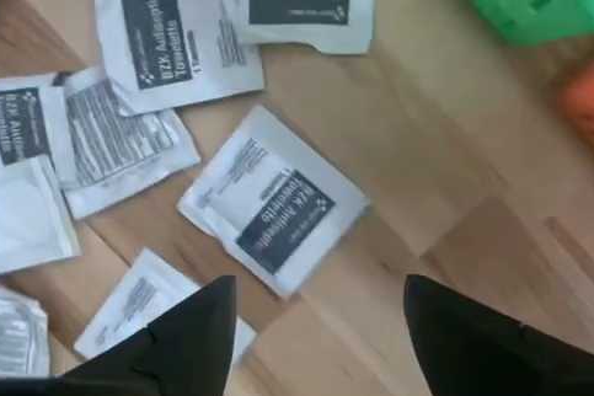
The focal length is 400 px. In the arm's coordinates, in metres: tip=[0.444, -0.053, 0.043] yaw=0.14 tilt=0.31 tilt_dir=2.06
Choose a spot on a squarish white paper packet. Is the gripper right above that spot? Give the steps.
Squarish white paper packet: pixel (274, 212)
Spot straight below the gripper: (329, 261)
Error right in the image ≈ -0.021 m
Error up in the image ≈ 0.019 m
Image right, in the arm's axes = (cos(yaw), sin(yaw)) = (cos(0.14), sin(0.14)) = (0.990, 0.140)
Image up, in the arm's axes = (-sin(yaw), cos(yaw)) = (-0.140, 0.990)
Move = error right · image right + error up · image up = -0.021 · (0.990, 0.140) + 0.019 · (-0.140, 0.990) = (-0.023, 0.016) m
Target = tip + move = (0.444, -0.053) + (-0.023, 0.016) = (0.421, -0.037) m
Length of the move = √((-0.023)² + 0.016²) = 0.028 m
Lined up (within 0.02 m)? 0.028 ≥ 0.02, so no
